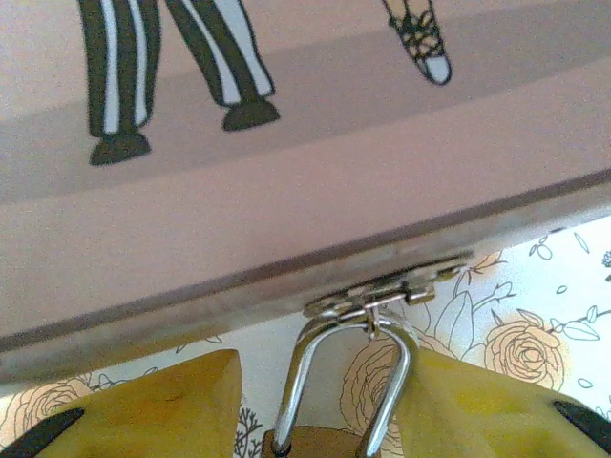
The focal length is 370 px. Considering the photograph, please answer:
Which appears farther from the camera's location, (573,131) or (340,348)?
(340,348)

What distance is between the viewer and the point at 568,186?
4.3 centimetres

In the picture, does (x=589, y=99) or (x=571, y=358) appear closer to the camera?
(x=589, y=99)

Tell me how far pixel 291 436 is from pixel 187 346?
4.3cm

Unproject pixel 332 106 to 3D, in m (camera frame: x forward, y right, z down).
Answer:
(0.043, 0.003, -0.014)

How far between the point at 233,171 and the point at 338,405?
0.096 meters

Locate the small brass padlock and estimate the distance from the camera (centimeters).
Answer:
[315,443], 9.4 centimeters

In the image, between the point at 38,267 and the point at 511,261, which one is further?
the point at 511,261

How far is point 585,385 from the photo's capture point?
0.118 m

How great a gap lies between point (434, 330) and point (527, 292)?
35mm

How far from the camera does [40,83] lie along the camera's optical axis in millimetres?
42

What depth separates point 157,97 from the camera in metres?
0.043

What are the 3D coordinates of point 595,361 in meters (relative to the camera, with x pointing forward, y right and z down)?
(0.120, 0.094, 0.043)

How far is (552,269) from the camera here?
0.127m

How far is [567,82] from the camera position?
4.6 centimetres

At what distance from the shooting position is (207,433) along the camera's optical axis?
6.8 cm

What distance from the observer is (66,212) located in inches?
1.56

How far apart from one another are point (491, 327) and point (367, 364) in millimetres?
43
